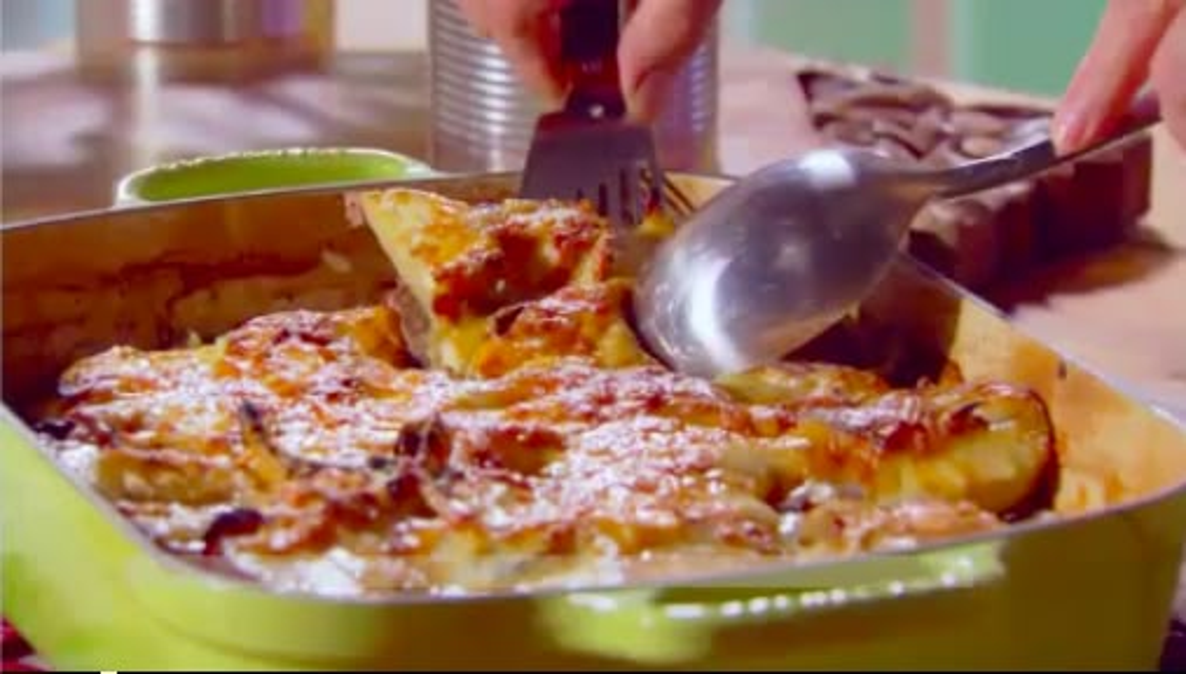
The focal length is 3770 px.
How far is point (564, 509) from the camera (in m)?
0.892
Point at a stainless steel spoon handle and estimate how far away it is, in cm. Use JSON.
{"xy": [1039, 155], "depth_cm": 105.6}
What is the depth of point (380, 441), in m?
0.941
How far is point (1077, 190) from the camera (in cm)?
130.1
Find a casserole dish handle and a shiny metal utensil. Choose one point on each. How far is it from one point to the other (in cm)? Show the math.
Casserole dish handle: at (756, 602), depth ≈ 80.5 cm
Shiny metal utensil: at (803, 249), depth ≈ 103.7 cm
Gap across the image ≈ 8.4 cm
Depth gap = 103.7 - 80.5 = 23.2 cm
Distance = √(gap across the image² + depth gap²) = √(8.4² + 23.2²) = 24.7 cm
